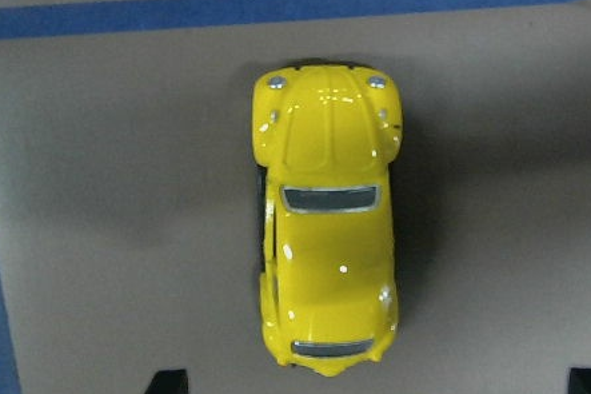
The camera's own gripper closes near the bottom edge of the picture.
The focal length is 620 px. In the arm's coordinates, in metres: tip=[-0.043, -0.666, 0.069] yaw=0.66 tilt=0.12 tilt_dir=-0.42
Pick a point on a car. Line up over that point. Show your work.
Car: pixel (327, 122)
Going straight down, the gripper lands at: (364, 309)
Offset right in the picture ≈ -0.010 m
Offset up in the picture ≈ 0.060 m
Picture right, in the arm's axes = (cos(yaw), sin(yaw)) = (cos(0.66), sin(0.66)) = (0.790, 0.613)
Picture up, in the arm's axes = (-sin(yaw), cos(yaw)) = (-0.613, 0.790)
Move = offset right · picture right + offset up · picture up = -0.010 · (0.790, 0.613) + 0.060 · (-0.613, 0.790) = (-0.045, 0.041) m
Goal = tip + move = (-0.043, -0.666) + (-0.045, 0.041) = (-0.088, -0.625) m
Distance to move = √((-0.045)² + 0.041²) = 0.061 m
Lined up to begin with (within 0.02 m)? 0.061 ≥ 0.02, so no
